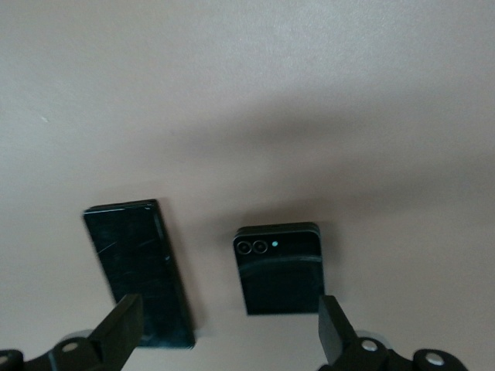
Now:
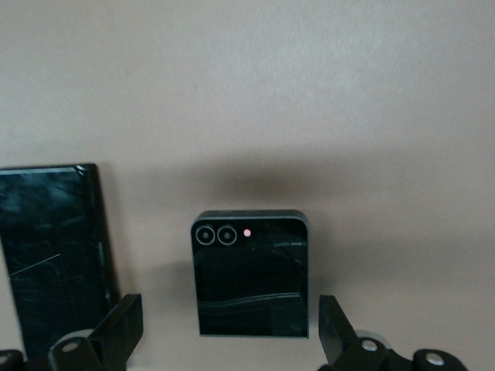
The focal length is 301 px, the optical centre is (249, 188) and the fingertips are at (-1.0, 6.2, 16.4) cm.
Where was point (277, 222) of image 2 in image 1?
[296, 234]
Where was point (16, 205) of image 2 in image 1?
[106, 234]
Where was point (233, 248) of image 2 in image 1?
[266, 255]
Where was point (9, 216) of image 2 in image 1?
[102, 242]
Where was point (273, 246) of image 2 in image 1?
[295, 252]
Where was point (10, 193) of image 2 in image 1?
[100, 226]
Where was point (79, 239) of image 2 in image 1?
[152, 255]
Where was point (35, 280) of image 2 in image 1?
[126, 283]
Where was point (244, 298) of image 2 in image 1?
[277, 290]
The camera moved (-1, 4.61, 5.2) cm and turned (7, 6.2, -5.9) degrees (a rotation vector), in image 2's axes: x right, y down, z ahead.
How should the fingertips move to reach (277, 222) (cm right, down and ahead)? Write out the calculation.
Match in image 1: (296, 234)
Lens distortion: small
Corrected for the turn = (296, 234) rotated by (-7, -6.2, 5.9) degrees = (257, 275)
Parallax in y = 275 - 222 = 53 px
Pixels from centre = 275 - 188 = 87 px
Depth = (focal length · move down - pixels from centre · move ahead) / parallax = (301 · 4.61 - 87 · 5.2) / 53 = (1387.61 - 452.4) / 53 = 935.21 / 53 = 17.6 cm
Right of the camera = (x - centre x) · depth / focal length = (277 - 249) · 17.6 / 301 = 1.6 cm
Down from the camera = (y - centre y) · depth / focal length = (222 - 188) · 17.6 / 301 = 2.0 cm
From the fingertips = (right, down, depth) - fingertips = (1.6, 2.0, 17.6) - (-1.0, 6.2, 16.4) = (2.6, -4.2, 1.2) cm
Is that point where the fingertips would close? no
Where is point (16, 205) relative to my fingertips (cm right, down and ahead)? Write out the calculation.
Match in image 1: (106, 234)
Lens distortion: small
Corrected for the turn = (106, 234) rotated by (-7, -6.2, 5.9) degrees = (53, 258)
Parallax in y = 258 - 205 = 53 px
Pixels from centre = 258 - 188 = 70 px
Depth = (focal length · move down - pixels from centre · move ahead) / parallax = (301 · 4.61 - 70 · 5.2) / 53 = (1387.61 - 364) / 53 = 1023.61 / 53 = 19.3 cm
Right of the camera ≈ -15.1 cm
Down from the camera ≈ 1.1 cm
From the fingertips = (right, down, depth) - fingertips = (-15.1, 1.1, 19.3) - (-1.0, 6.2, 16.4) = (-14.1, -5.1, 2.9) cm
Is that point where the fingertips would close? no
